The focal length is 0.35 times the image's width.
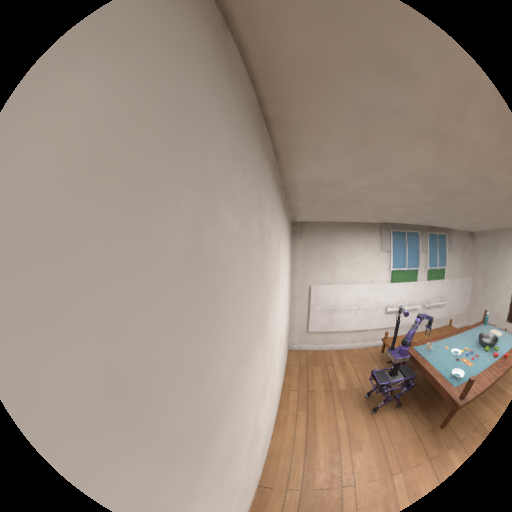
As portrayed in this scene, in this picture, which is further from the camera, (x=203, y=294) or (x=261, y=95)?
(x=261, y=95)

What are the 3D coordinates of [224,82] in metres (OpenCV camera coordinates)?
(-0.067, -0.371, 0.244)

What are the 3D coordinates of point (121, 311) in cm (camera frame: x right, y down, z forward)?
(-10.1, 4.2, 10.2)

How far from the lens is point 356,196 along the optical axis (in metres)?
1.714

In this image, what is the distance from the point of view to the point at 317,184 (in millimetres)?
1510

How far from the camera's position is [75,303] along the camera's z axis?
0.212 ft

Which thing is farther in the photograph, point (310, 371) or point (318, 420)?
point (310, 371)

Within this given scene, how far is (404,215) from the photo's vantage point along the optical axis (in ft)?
7.198

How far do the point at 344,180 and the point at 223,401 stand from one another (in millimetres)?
1682

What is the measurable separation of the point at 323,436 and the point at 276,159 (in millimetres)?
2832

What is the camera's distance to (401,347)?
1429mm

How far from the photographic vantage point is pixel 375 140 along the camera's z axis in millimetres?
704

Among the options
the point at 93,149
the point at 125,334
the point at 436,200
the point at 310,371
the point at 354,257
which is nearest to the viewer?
the point at 93,149

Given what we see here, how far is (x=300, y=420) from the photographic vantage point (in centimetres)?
150.1

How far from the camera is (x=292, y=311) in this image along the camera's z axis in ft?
11.413

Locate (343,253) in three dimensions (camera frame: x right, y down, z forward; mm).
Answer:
(1743, -50, 3230)

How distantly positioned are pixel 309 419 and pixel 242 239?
2.493 meters

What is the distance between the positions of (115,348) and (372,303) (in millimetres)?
3965

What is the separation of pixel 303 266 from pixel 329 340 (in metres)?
1.738

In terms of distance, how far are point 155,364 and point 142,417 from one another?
0.197ft

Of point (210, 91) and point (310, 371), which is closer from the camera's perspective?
point (210, 91)

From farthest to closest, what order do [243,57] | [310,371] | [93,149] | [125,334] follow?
[310,371], [243,57], [125,334], [93,149]

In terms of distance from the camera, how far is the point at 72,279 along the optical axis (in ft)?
0.212
